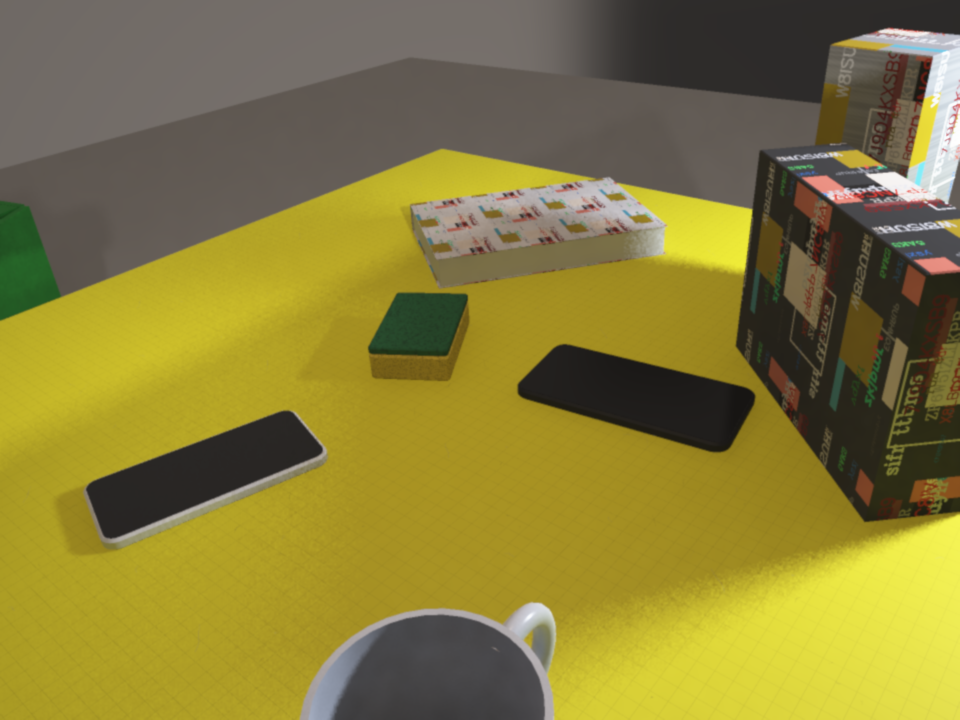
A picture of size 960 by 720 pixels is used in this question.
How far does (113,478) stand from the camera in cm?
52.1

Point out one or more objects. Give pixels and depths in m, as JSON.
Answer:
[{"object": "book", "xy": [533, 231], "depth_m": 0.780}, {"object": "sponge", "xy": [420, 336], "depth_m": 0.618}]

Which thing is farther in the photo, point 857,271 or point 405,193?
point 405,193

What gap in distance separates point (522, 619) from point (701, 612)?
0.133 m

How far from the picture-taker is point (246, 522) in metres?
0.490

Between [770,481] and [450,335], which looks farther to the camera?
[450,335]

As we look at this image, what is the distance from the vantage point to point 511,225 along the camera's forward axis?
0.796m

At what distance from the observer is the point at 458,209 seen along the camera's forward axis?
0.842 metres

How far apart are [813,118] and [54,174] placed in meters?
4.027

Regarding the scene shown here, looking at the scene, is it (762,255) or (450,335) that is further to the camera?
(450,335)

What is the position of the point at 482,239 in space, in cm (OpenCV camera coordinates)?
(0.2, -11.4, 77.0)

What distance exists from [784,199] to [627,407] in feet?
0.553

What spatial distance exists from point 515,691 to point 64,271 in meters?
3.299

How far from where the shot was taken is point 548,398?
0.574 metres

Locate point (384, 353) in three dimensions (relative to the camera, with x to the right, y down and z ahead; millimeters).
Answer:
(-71, -5, 607)

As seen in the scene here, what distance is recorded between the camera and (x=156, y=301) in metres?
0.761

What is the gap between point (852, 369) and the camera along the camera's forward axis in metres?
0.458

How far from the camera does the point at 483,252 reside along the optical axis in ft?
2.440
